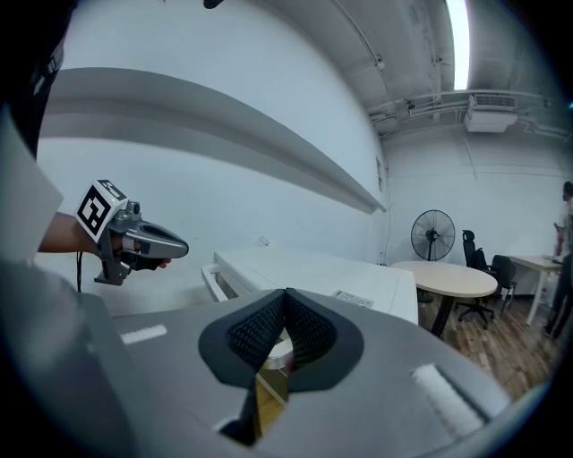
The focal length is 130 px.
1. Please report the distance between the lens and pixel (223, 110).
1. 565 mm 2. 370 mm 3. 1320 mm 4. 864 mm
2. 370 mm
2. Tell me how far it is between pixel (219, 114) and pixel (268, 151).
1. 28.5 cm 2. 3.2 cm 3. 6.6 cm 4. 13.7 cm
1. 28.5 cm
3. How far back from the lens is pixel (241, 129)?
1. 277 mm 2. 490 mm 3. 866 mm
2. 490 mm
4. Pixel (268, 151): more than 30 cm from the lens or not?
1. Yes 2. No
1. Yes
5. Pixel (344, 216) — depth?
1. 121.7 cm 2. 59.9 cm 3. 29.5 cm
1. 121.7 cm
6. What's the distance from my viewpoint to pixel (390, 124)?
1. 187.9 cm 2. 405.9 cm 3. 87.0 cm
1. 187.9 cm
